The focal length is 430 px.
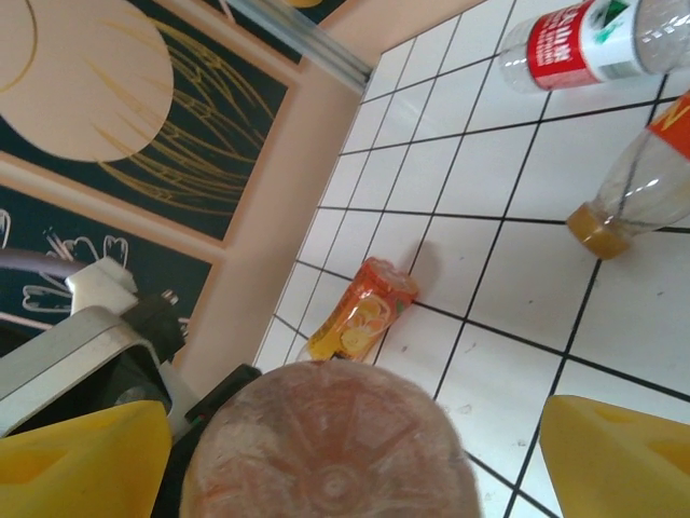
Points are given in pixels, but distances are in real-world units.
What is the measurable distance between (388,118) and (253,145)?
254 mm

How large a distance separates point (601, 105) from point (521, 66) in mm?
74

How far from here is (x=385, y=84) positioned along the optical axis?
0.701m

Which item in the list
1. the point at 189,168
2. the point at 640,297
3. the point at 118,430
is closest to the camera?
the point at 118,430

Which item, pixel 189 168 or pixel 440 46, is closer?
pixel 440 46

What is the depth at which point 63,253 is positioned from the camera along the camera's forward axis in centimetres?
64.1

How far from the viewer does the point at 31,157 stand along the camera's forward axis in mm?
612

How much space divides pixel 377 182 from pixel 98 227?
17.29 inches

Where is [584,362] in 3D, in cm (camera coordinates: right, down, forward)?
(16.4, 6.7, 28.9)

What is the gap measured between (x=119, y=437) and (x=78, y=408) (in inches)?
2.05

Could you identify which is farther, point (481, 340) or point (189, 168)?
point (189, 168)

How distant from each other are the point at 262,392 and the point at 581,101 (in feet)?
1.292

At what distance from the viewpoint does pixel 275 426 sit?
8.4 cm

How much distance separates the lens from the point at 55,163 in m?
0.627

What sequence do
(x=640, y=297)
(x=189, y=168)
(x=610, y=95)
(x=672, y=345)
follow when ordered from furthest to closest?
(x=189, y=168), (x=610, y=95), (x=640, y=297), (x=672, y=345)

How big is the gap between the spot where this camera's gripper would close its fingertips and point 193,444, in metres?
0.087

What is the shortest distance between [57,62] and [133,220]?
247mm

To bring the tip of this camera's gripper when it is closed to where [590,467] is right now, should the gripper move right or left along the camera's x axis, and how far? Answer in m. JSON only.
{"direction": "right", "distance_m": 0.042}

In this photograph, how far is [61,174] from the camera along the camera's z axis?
2.072 ft

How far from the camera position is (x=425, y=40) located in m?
0.642

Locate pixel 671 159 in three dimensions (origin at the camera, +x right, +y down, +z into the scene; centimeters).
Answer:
(18.5, -5.9, 23.9)

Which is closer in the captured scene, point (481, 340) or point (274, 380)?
point (274, 380)

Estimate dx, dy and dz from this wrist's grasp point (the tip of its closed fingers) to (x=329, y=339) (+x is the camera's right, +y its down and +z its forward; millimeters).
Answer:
(-18, 46, 359)

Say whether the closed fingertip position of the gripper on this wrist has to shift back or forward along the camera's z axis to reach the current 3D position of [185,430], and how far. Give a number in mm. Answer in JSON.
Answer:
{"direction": "forward", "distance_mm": 67}

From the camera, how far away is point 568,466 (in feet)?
0.270

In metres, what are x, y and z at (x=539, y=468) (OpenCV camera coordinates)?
(0.133, 0.140, 0.287)

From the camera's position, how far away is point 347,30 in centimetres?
73.0
